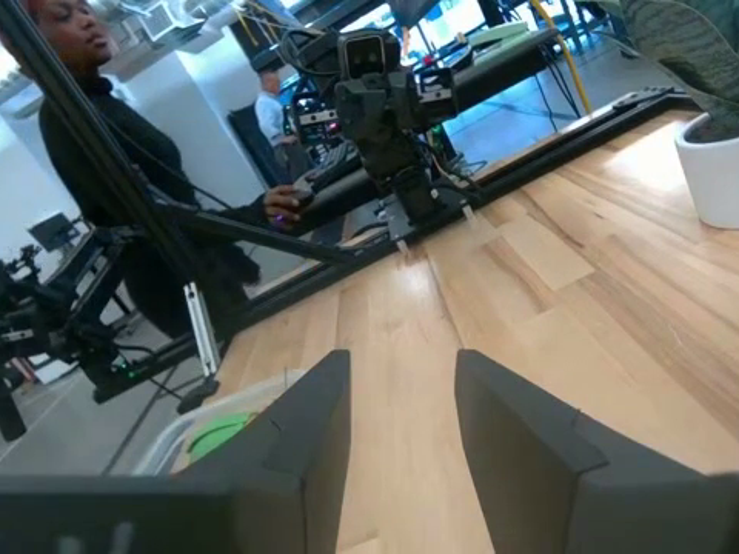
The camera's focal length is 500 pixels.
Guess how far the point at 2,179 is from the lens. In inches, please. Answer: 180.0
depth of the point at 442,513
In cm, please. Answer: 29.8
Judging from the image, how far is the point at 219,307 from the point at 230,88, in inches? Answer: 203.1
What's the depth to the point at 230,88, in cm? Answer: 535.1
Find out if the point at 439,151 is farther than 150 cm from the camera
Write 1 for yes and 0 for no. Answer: 0
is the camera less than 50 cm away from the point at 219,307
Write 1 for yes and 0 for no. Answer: 0
